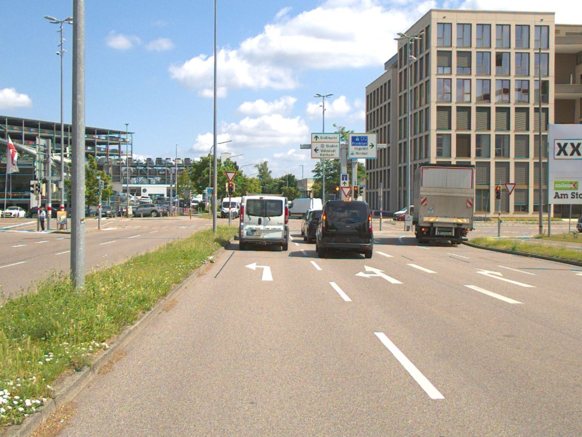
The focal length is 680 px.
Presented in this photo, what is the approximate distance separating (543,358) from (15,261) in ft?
57.3

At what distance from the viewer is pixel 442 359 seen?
704 cm

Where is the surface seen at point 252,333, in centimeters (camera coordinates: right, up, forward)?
(-48, -134, 830)

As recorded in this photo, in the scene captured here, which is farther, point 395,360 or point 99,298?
point 99,298

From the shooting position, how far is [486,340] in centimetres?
823

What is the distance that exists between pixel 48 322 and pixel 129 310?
5.30 ft

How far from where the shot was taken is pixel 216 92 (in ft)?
109

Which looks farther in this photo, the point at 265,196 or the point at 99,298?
the point at 265,196

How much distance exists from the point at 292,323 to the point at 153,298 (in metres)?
2.08

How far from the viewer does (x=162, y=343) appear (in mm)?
7594

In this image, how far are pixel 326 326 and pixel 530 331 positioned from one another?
2.64 metres

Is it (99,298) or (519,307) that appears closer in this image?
(99,298)

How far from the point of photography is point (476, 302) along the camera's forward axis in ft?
39.4

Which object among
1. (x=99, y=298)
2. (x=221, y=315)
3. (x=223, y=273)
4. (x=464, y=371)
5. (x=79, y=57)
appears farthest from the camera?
(x=223, y=273)

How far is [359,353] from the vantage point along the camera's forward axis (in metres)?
7.21

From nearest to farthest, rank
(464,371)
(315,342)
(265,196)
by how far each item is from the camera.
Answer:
(464,371) < (315,342) < (265,196)

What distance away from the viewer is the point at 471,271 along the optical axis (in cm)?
1832

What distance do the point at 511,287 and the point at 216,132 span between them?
21082 mm

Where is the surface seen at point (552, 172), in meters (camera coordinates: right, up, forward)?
(14.52, 2.44, 38.00)

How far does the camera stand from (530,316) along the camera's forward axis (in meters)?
10.2

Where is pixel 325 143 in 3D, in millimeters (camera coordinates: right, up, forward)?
(2454, 5133, 48712)

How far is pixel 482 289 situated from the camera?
1395 cm

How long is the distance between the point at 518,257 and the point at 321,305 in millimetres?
16105
